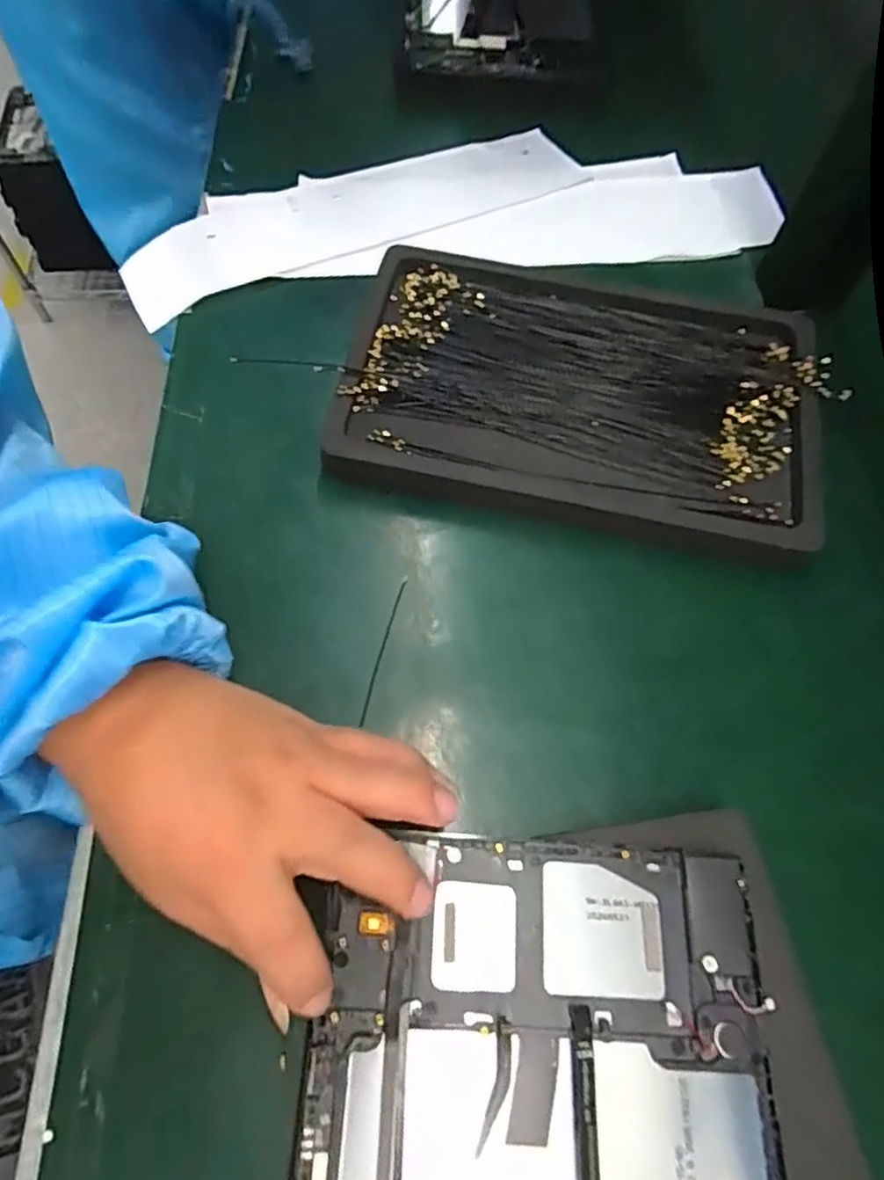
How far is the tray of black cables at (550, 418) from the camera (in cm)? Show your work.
Opposite edges: (347, 358), (819, 442)
True size ≈ 25.4 cm
Apparent size = √((819 − 347)² + (442 − 358)²) = 479 px
Focal length ≈ 660 px
Distance = focal length × true size / apparent size = 660 × 25.4 / 479 = 35.0 cm
